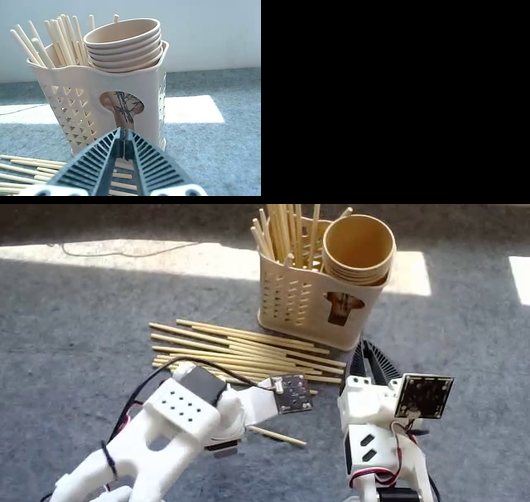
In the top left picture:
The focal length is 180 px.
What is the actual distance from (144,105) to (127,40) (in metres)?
0.066

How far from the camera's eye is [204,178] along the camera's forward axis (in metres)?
0.240

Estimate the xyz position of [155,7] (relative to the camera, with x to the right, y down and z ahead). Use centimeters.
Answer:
(4.3, -19.4, 39.4)

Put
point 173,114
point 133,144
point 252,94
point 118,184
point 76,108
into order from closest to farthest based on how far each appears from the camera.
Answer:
point 133,144, point 76,108, point 118,184, point 173,114, point 252,94

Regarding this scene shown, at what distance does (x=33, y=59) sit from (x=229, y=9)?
0.394 meters

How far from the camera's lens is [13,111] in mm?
397

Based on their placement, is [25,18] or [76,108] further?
[25,18]

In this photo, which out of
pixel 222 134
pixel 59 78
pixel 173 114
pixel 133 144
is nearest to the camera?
pixel 133 144

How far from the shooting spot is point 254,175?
0.779ft

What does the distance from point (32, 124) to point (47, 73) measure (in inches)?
8.36

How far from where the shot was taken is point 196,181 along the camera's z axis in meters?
0.238

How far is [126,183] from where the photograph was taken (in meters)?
0.242

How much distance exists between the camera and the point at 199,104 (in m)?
0.364

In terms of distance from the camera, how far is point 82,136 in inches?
9.74

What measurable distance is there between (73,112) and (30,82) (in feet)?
1.182

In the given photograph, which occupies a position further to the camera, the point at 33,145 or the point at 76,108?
the point at 33,145

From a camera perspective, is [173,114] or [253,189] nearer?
[253,189]

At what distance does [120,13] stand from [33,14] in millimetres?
194

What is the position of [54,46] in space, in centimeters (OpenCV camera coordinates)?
(-10.1, -6.5, 23.0)

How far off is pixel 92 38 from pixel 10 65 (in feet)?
1.332

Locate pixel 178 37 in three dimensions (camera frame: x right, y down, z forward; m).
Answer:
(0.102, -0.142, 0.431)

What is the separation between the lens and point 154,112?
19.2 centimetres

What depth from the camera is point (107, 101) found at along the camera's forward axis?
19.8 cm
